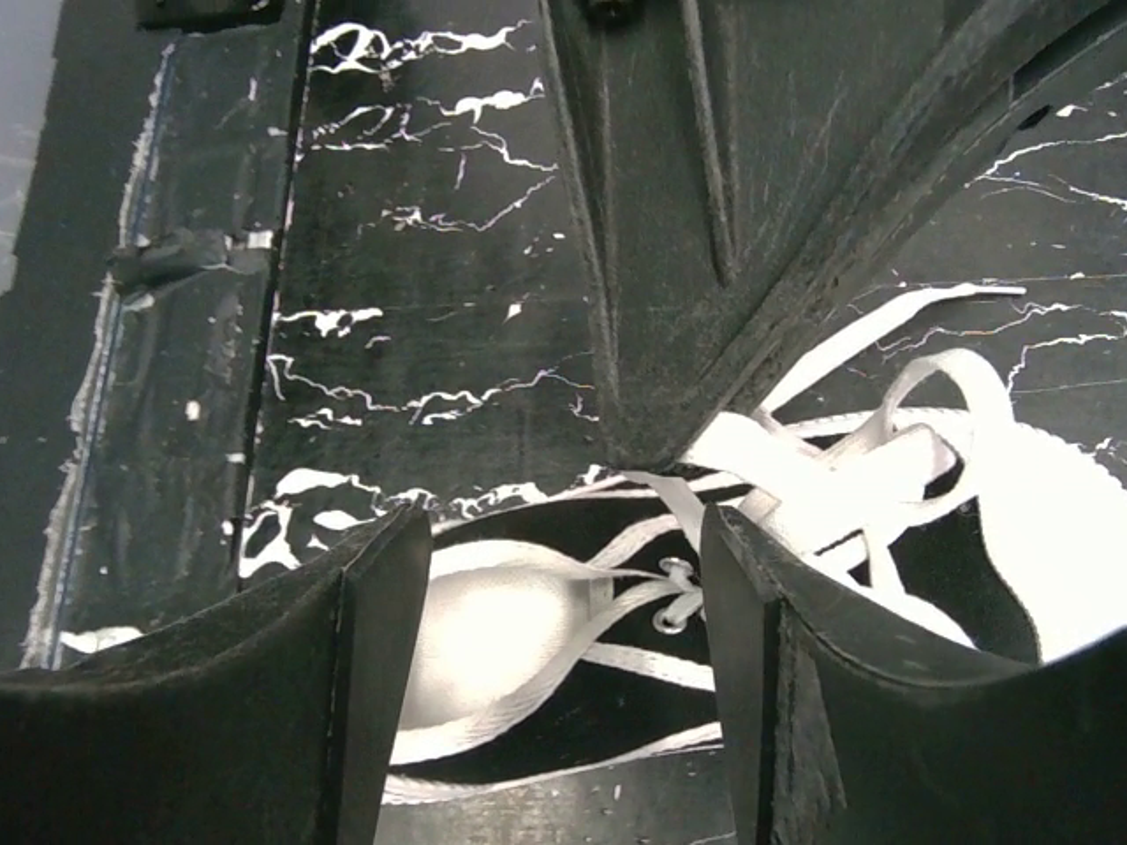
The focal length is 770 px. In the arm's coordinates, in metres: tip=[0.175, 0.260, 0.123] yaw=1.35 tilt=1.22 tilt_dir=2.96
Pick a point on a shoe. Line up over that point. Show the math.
Shoe: at (942, 506)
Where the gripper would land: (588, 559)
Gap right in the image: about 0.093 m
Gap up in the image: about 0.015 m
Image right, in the arm's axes = (cos(yaw), sin(yaw)) = (cos(1.35), sin(1.35)) = (0.219, 0.976)
Image up, in the arm's axes = (-sin(yaw), cos(yaw)) = (-0.976, 0.219)
Move = gap right * image right + gap up * image up = 0.093 * (0.219, 0.976) + 0.015 * (-0.976, 0.219) = (0.006, 0.094) m
Target = tip + move = (0.175, 0.260) + (0.006, 0.094) = (0.181, 0.354) m
Length of the move = sqrt(0.006^2 + 0.094^2) = 0.094 m
Lined up already (within 0.02 m)? 0.094 >= 0.02, so no
